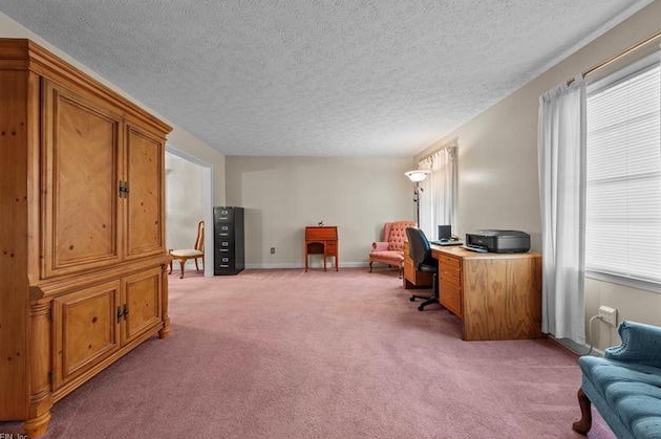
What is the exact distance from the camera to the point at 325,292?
4.06 m

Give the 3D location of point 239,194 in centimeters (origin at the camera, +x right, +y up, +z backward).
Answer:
(-194, 54, -599)

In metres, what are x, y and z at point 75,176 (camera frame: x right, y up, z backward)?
(-1.53, 0.26, -1.66)

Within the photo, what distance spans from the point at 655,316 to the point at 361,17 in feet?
8.63

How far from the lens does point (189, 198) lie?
620cm

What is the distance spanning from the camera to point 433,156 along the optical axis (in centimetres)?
482

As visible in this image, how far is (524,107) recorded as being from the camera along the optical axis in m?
2.82

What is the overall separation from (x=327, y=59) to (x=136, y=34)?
1380 mm

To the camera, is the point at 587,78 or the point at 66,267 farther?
the point at 587,78

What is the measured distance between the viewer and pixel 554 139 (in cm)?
235

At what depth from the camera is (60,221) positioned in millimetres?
1564

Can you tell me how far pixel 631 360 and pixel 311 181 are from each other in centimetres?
532

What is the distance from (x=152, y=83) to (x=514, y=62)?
330cm

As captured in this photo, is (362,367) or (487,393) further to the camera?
(362,367)

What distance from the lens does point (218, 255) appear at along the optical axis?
5.32 m

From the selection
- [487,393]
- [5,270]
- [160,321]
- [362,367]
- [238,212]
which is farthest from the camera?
[238,212]

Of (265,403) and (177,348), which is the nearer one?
(265,403)

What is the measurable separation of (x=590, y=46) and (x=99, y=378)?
4.27m

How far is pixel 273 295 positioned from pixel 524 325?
2.89 metres

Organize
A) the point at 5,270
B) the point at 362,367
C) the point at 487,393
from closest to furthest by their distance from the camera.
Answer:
1. the point at 5,270
2. the point at 487,393
3. the point at 362,367

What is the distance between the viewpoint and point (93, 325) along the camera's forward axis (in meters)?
1.77

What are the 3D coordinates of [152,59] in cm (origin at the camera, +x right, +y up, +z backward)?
(-145, 131, -227)

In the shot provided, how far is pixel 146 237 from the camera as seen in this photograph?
2334mm
